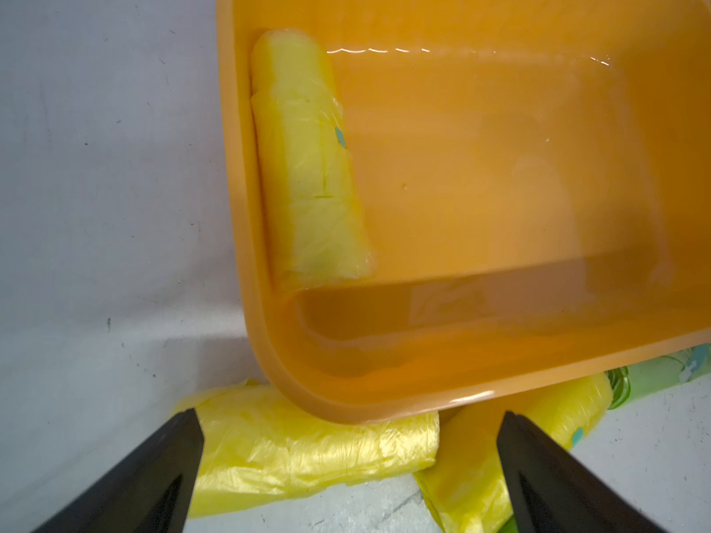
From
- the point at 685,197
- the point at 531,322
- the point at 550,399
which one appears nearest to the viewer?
the point at 550,399

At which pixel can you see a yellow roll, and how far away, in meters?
[311,443], 0.146 meters

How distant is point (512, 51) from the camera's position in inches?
9.70

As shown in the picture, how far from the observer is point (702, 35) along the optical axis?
0.706 ft

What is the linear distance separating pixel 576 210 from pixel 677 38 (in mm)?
144

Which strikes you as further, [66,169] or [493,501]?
[66,169]

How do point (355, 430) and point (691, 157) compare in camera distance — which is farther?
point (691, 157)

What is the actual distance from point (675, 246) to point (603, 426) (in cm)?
15.4

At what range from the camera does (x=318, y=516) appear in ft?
0.602

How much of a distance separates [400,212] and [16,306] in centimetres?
23.4

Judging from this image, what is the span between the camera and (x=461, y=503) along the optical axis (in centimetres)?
15.3

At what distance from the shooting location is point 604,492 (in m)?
0.064

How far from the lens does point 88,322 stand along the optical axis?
17.6 centimetres

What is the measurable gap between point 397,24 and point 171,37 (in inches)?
6.31

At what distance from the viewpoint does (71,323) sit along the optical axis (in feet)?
0.574

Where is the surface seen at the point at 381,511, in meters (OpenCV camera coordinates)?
(0.017, 0.144, 0.190)

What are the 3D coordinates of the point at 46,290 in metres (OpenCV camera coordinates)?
(-0.176, 0.013, 0.175)

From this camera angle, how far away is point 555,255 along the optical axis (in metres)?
0.234
